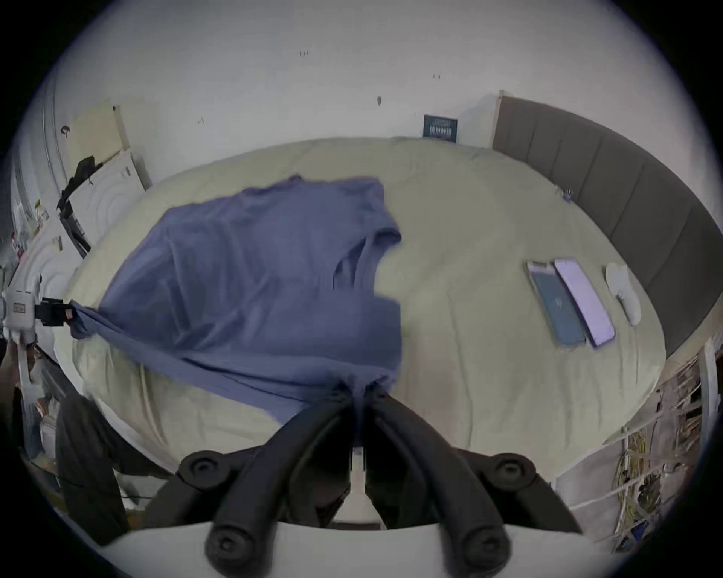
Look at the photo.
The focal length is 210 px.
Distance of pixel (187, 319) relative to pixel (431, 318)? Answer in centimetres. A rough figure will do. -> That's roughly 30 centimetres.
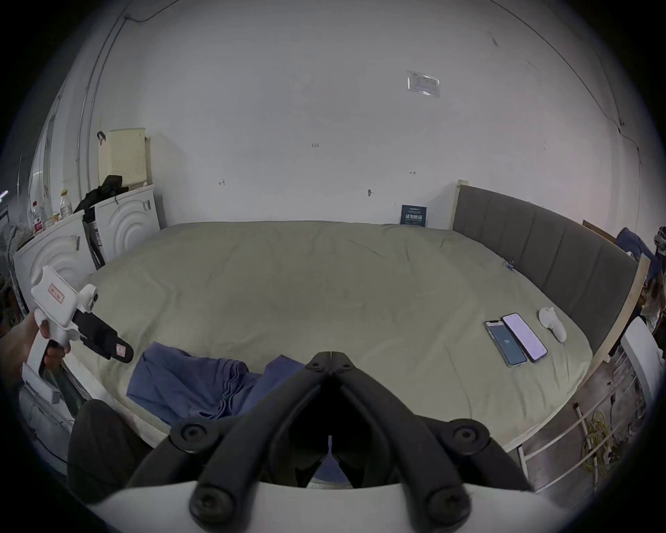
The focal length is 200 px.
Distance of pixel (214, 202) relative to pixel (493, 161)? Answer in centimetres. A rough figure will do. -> That's roughly 201 centimetres.
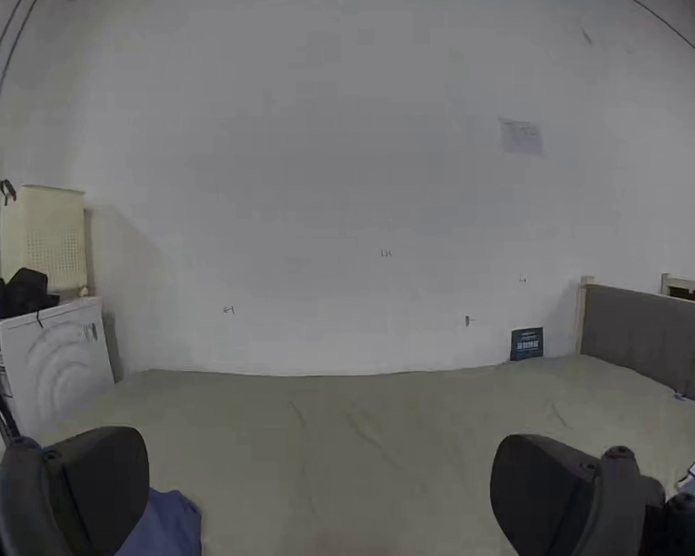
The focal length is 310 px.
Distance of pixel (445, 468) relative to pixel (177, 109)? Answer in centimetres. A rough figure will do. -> That's roughly 162 centimetres.
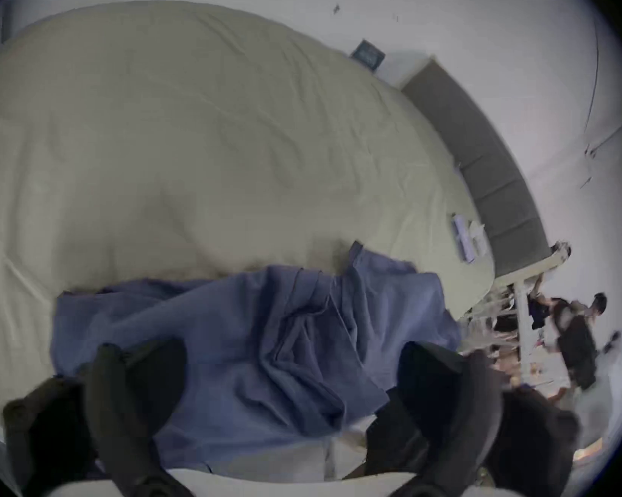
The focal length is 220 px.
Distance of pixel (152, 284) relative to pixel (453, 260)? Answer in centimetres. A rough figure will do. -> That's roughly 59 centimetres.
